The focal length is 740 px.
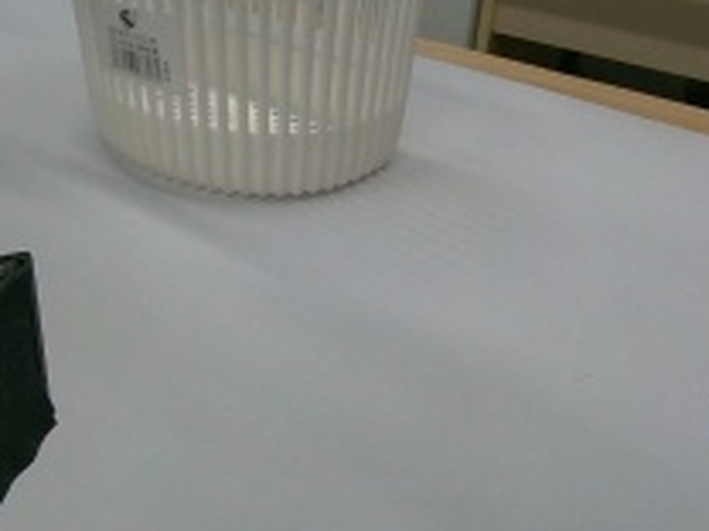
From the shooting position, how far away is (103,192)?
30.1 cm

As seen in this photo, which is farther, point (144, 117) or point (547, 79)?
point (547, 79)

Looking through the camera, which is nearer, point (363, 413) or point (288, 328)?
point (363, 413)

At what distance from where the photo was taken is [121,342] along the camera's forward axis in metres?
0.228

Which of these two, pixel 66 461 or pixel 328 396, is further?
pixel 328 396

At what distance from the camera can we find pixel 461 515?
0.610 ft

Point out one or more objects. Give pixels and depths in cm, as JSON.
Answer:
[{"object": "basket", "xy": [253, 39], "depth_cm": 26.6}]

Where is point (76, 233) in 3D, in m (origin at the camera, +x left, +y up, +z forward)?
(0.105, 0.012, 0.275)

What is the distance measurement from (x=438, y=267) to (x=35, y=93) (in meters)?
0.242

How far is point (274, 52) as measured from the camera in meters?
0.271

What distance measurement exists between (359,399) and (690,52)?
4.416 feet

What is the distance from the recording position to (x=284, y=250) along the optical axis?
276 mm

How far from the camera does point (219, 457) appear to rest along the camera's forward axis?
0.194 metres

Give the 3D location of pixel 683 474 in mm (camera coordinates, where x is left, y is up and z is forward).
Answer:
(-87, -55, 203)

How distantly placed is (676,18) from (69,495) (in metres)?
1.403

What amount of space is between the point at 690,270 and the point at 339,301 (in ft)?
0.444

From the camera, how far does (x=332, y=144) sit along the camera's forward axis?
300 millimetres

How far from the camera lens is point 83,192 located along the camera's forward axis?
0.985 ft
